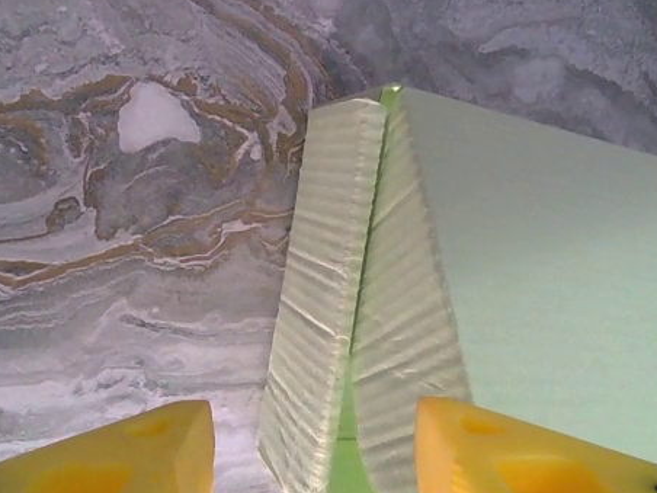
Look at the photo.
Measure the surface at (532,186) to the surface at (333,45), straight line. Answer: approximately 2.9 in
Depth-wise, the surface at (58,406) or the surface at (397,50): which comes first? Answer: the surface at (58,406)
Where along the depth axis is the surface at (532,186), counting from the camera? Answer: approximately 5.2 in
